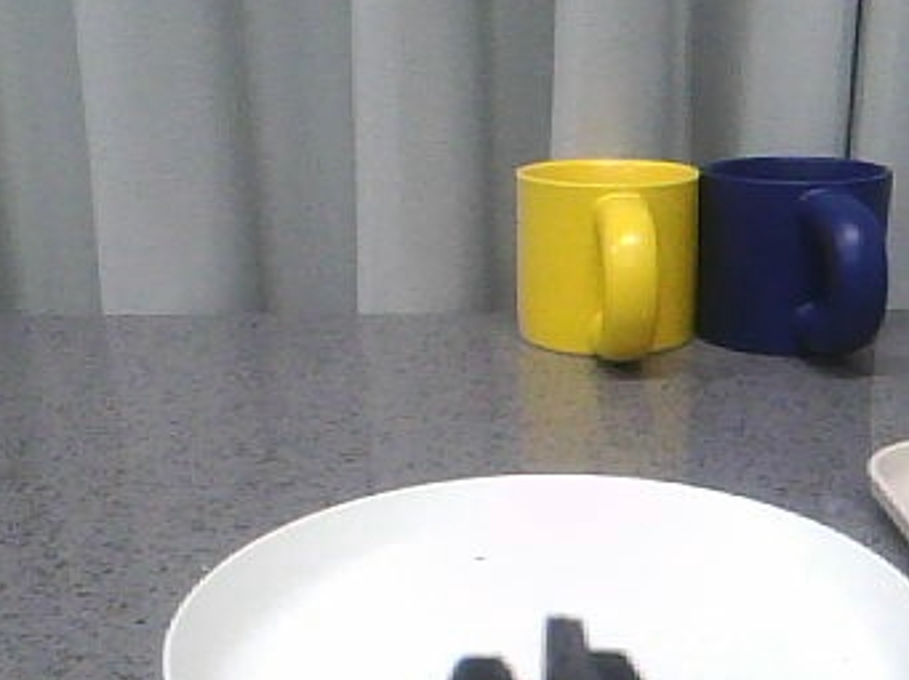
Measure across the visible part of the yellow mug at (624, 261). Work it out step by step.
Real size ≈ 8.3 cm
Edge pixels: (518, 261), (694, 261)
Size in the image = 694 - 518 = 176 px
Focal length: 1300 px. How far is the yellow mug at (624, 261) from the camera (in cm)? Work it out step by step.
Depth = focal length × real size / size in the image = 1300 × 8.3 / 176 = 61.3 cm
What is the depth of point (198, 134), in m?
0.67
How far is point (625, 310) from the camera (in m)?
0.56
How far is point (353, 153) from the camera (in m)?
0.68
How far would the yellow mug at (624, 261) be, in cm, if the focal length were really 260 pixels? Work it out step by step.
Depth = focal length × real size / size in the image = 260 × 8.3 / 176 = 12.3 cm
